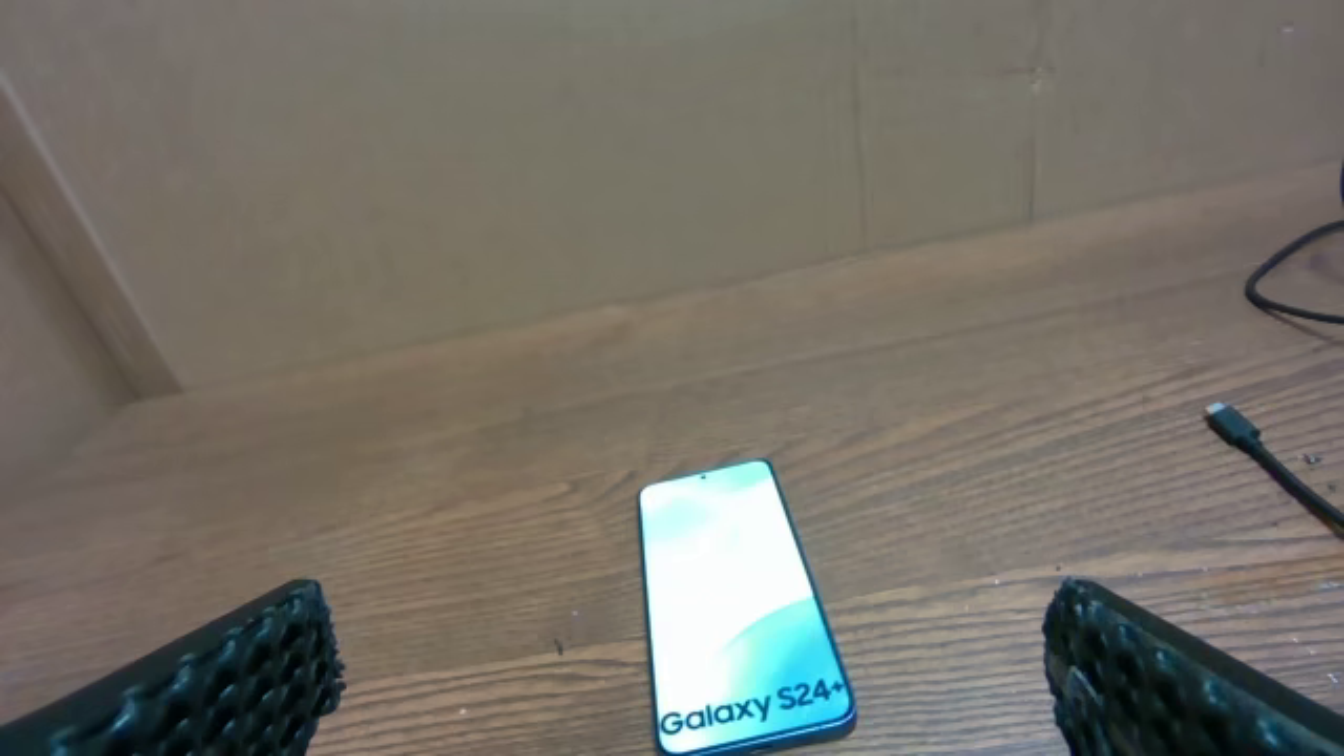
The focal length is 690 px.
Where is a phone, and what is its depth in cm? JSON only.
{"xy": [752, 694], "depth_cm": 26.1}
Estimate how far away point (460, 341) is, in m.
0.630
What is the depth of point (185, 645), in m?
0.069
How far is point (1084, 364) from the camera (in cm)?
40.6
